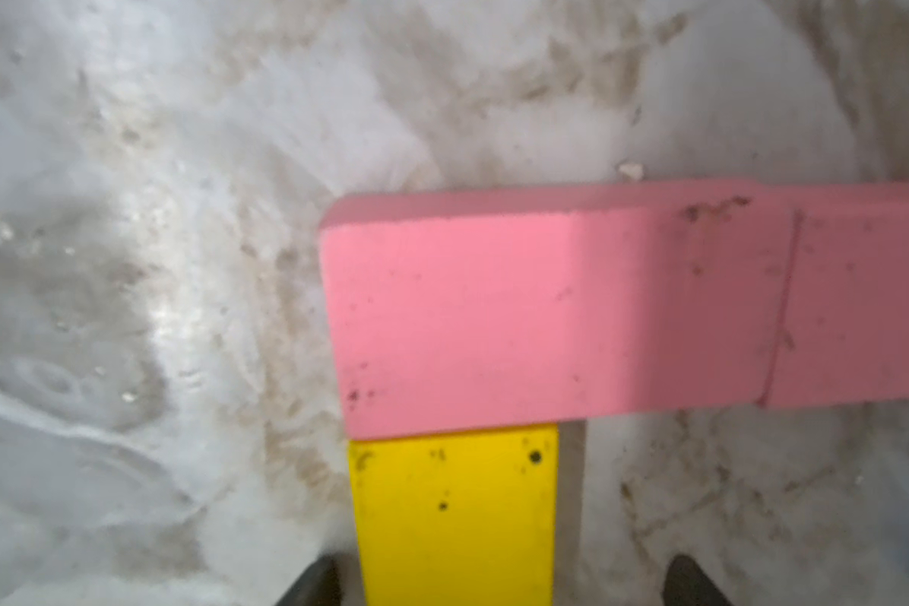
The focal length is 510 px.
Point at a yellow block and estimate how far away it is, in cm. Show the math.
Location: (455, 579)
Edges: (365, 593), (553, 576)
Size in pixels = √((553 - 365)² + (593 - 576)²) = 189 px
Actual size ≈ 3.0 cm
Distance = focal length × actual size / size in pixels = 510 × 3.0 / 189 = 8.1 cm
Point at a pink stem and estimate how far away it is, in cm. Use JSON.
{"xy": [731, 301], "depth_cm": 6.9}
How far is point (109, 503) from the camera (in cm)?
8.5
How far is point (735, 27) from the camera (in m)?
0.071
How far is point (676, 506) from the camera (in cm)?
10.0
